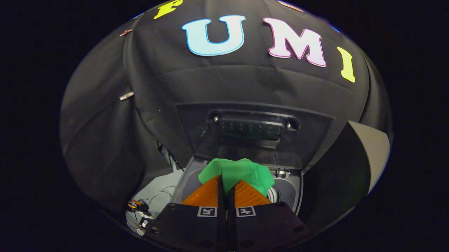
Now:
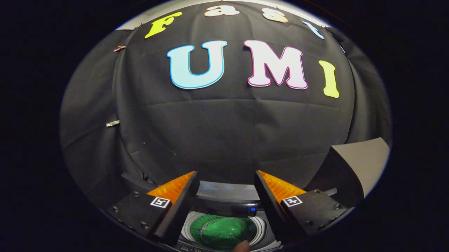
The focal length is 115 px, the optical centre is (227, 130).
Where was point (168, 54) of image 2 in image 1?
[183, 27]
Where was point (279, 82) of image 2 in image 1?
[299, 56]
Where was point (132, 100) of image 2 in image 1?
[146, 70]
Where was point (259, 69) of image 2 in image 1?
[280, 42]
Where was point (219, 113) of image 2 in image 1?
[239, 79]
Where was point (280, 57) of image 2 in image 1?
[299, 35]
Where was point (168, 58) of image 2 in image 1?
[184, 31]
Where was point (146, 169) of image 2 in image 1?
[161, 137]
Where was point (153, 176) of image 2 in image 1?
[167, 144]
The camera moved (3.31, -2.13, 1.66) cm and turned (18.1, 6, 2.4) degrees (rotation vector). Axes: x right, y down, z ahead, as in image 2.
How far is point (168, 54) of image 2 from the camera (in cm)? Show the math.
Same point in image 1: (183, 27)
Lens distortion: too large to triangulate
Estimated depth ≈ 43.7 cm
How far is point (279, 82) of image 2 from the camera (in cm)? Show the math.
Same point in image 1: (299, 56)
Lens distortion: too large to triangulate
Estimated depth ≈ 49.1 cm
